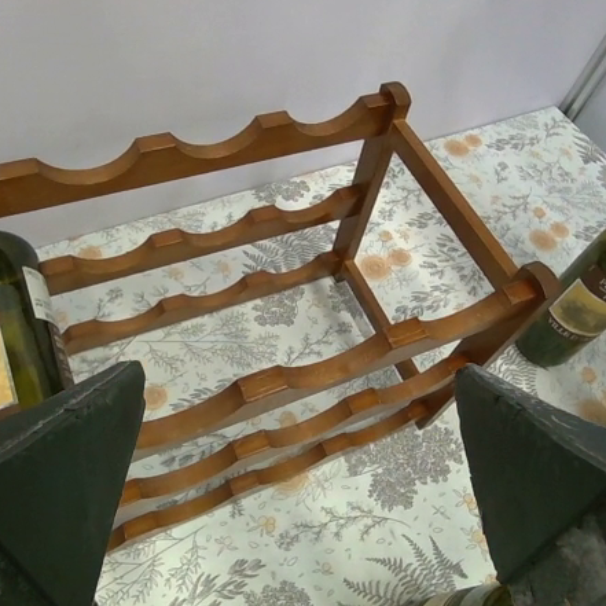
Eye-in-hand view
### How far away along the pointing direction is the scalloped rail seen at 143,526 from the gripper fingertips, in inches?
2.7 in.

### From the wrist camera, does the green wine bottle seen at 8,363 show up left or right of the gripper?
Left.

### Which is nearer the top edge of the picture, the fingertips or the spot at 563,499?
The fingertips.

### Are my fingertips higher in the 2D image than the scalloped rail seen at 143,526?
Yes.

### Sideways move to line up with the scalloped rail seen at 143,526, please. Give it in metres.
0.135 m left.

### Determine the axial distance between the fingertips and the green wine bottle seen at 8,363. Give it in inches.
4.7 in.

